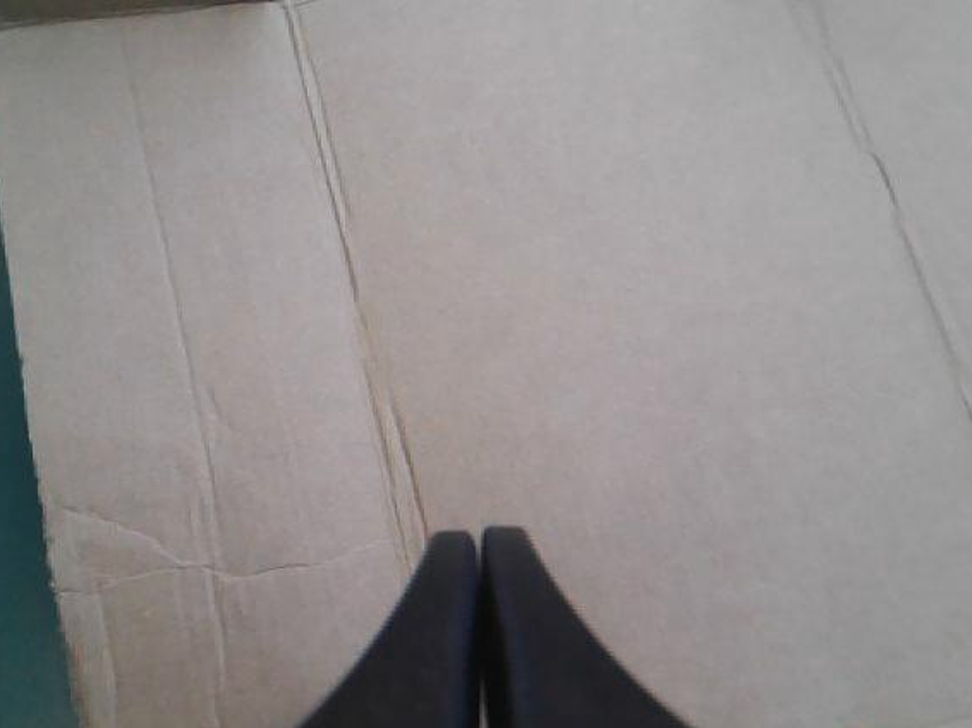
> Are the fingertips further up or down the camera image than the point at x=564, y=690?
up
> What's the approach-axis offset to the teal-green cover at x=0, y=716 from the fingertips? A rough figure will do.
104 mm
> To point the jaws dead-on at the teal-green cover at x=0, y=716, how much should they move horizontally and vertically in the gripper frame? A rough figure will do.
141 mm left / 117 mm down
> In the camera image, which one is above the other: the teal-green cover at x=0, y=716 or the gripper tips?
the gripper tips
